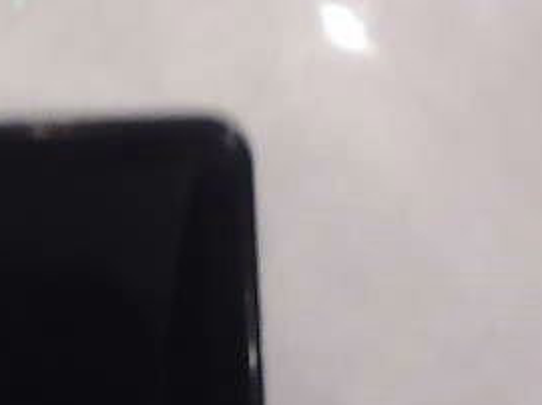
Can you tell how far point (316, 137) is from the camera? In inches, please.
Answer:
5.4 inches
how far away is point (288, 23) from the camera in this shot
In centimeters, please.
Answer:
13.8 centimeters
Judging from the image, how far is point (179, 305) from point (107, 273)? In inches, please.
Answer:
0.4 inches
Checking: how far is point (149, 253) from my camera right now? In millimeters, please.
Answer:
119 millimeters
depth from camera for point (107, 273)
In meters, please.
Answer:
0.117 meters
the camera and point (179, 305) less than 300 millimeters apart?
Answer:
yes
